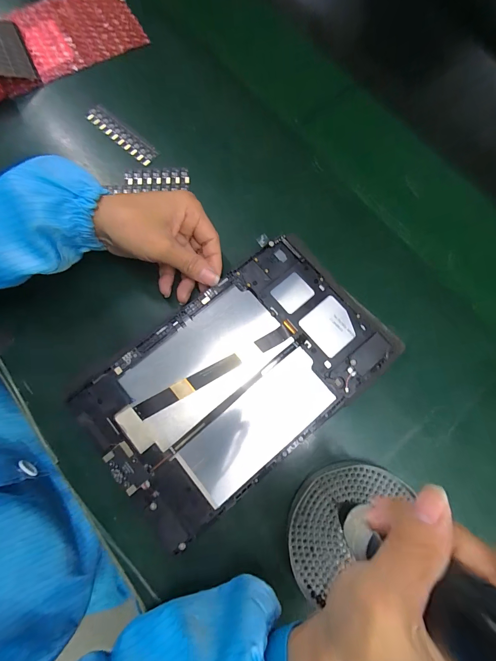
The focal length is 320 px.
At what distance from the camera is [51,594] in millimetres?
265

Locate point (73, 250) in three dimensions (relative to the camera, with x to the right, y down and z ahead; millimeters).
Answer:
(-151, -70, 274)

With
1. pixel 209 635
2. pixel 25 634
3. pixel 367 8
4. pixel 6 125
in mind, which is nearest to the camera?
pixel 209 635

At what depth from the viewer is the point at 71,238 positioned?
257mm

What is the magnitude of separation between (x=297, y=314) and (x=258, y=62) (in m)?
0.984

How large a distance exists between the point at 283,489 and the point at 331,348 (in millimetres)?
128

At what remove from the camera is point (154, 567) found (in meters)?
0.257

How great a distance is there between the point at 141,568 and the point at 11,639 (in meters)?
0.095

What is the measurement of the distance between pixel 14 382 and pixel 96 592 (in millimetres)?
271

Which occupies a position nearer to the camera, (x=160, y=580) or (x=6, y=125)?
(x=160, y=580)

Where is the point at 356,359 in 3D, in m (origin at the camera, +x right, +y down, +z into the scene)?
(0.092, 0.024, 0.269)

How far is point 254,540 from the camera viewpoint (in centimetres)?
25.9

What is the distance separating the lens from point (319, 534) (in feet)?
0.837

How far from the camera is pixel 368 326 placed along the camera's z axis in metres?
0.277

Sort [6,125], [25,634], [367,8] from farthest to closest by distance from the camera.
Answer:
[367,8] → [6,125] → [25,634]

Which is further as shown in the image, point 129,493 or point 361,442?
point 361,442

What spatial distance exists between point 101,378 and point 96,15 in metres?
0.442

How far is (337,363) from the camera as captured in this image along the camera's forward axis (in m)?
0.270

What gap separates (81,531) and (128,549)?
3.82 inches

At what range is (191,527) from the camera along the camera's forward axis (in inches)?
9.44

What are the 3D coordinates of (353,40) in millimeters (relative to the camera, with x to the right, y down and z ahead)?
(298, -820, 891)

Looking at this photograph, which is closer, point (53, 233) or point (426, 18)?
point (53, 233)

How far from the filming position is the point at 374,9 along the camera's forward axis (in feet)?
2.715
